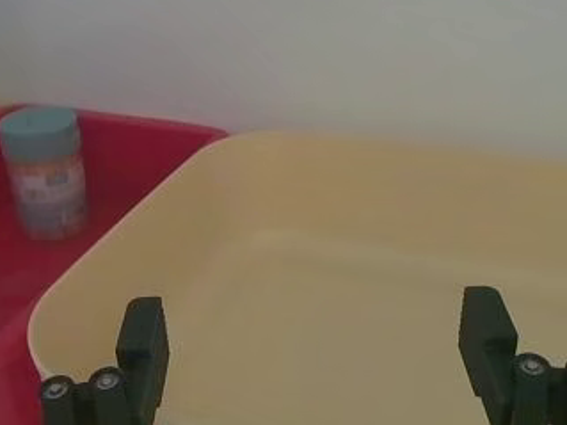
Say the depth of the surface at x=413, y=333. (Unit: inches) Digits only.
15.3
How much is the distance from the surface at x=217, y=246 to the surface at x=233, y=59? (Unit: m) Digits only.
0.123
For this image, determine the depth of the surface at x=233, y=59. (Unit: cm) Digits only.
45.7
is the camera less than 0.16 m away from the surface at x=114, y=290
no
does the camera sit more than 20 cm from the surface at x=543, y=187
yes
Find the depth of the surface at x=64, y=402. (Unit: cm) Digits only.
14.4
